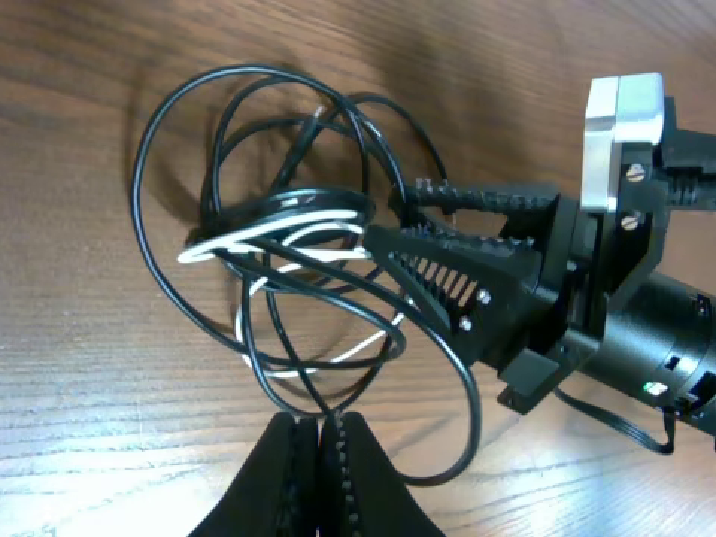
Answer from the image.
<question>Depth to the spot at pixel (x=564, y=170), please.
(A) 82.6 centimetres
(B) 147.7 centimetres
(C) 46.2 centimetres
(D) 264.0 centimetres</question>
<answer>(C)</answer>
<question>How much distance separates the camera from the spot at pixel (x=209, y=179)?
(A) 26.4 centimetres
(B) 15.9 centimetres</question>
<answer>(A)</answer>
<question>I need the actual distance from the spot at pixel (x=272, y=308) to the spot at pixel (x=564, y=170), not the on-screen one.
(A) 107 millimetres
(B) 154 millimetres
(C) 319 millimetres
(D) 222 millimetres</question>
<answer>(C)</answer>
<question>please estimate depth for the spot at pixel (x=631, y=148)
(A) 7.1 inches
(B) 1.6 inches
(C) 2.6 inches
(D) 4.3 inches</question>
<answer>(A)</answer>
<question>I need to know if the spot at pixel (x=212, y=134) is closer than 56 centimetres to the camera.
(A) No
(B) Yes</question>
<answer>(B)</answer>
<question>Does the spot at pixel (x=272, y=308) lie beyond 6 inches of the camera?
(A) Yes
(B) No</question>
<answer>(A)</answer>
